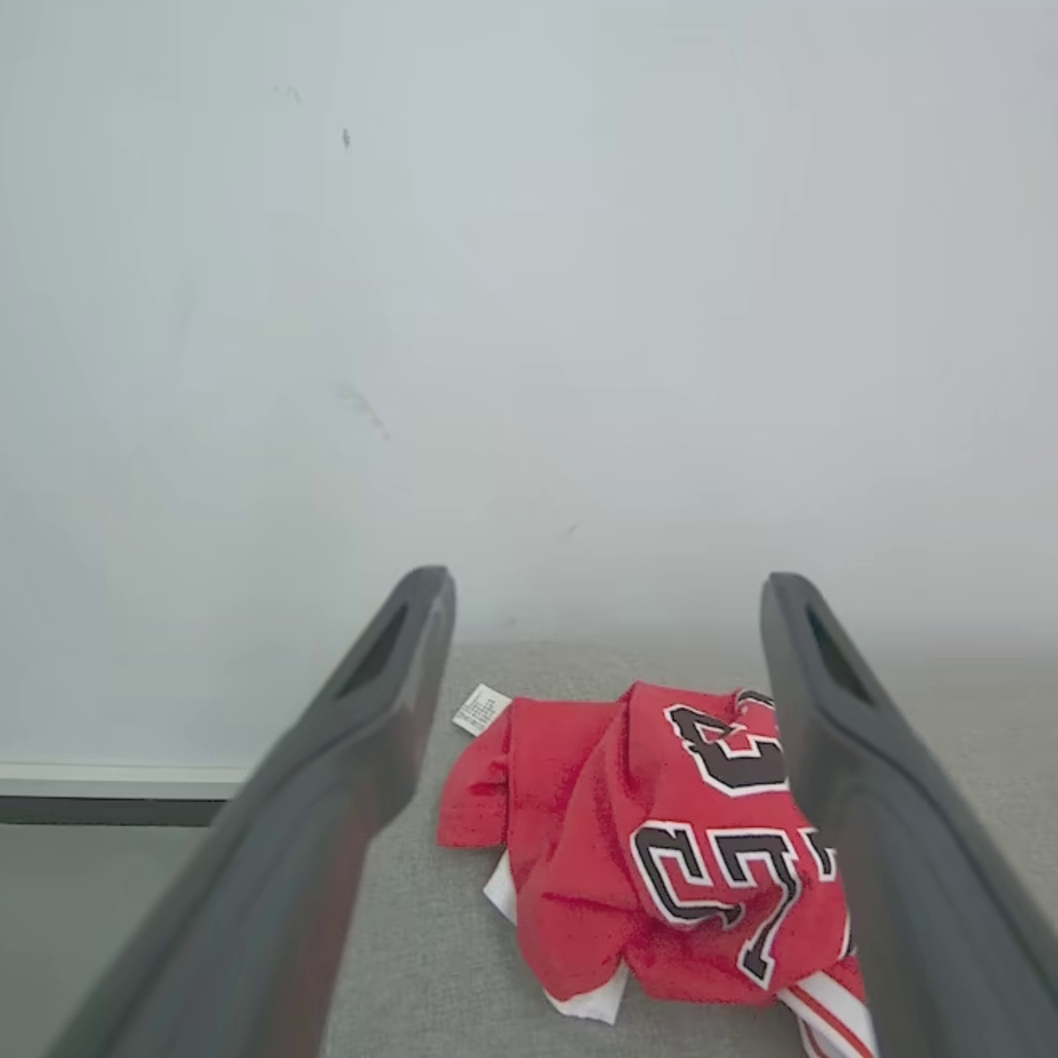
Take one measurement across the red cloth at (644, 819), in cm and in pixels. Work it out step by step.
True size ≈ 12.6 cm
Edges: (637, 684), (653, 994)
Size in pixels = √((653 − 637)² + (994 − 684)²) = 310 px
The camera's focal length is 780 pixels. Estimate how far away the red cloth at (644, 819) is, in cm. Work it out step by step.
Distance from the camera = focal length × true size ÷ size in pixels = 780 × 12.6 ÷ 310 = 31.7 cm
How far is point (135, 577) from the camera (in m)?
0.569
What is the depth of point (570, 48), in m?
0.428
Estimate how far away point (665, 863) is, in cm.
27.5
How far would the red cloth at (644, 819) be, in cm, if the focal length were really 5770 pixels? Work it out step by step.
Distance from the camera = focal length × true size ÷ size in pixels = 5770 × 12.6 ÷ 310 = 234.5 cm
